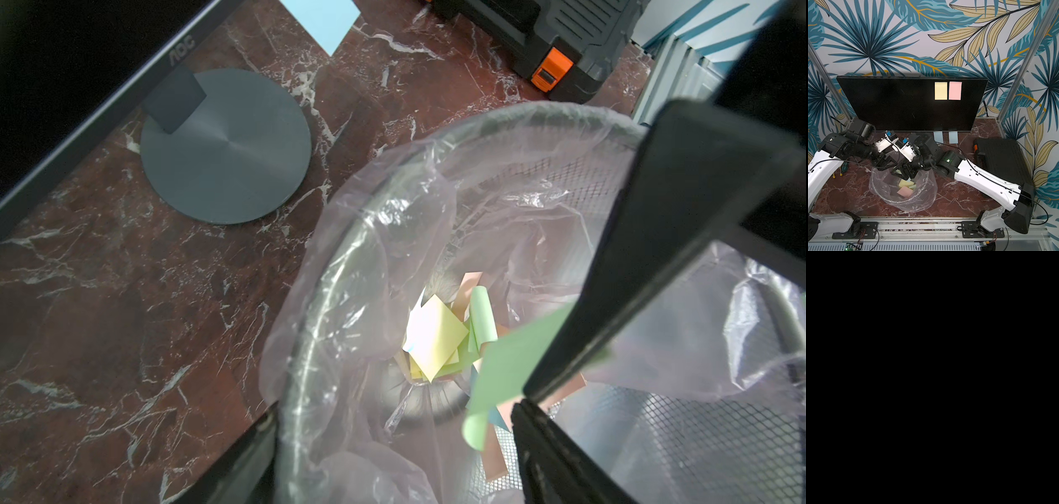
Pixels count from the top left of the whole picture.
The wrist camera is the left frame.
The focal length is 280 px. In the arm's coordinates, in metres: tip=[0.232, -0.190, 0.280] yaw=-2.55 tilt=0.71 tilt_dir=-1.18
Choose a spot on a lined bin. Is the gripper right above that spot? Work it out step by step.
Lined bin: at (305, 349)
Going straight down, the gripper lands at: (367, 342)
Gap right in the image ≈ -0.031 m
Gap up in the image ≈ 0.020 m, ignoring height (the point only appears below the landing spot because of the viewpoint)
Image right, in the arm's axes = (cos(yaw), sin(yaw)) = (cos(-2.55), sin(-2.55)) = (-0.830, -0.558)
Image up, in the arm's axes = (-sin(yaw), cos(yaw)) = (0.558, -0.830)
Move = gap right × image right + gap up × image up = -0.031 × (-0.830, -0.558) + 0.020 × (0.558, -0.830) = (0.037, 0.001) m
Target = tip + move = (0.232, -0.190) + (0.037, 0.001) = (0.269, -0.189) m
Distance to move = √(0.037² + 0.001²) = 0.037 m
Lined up (within 0.02 m)? 0.037 ≥ 0.02, so no
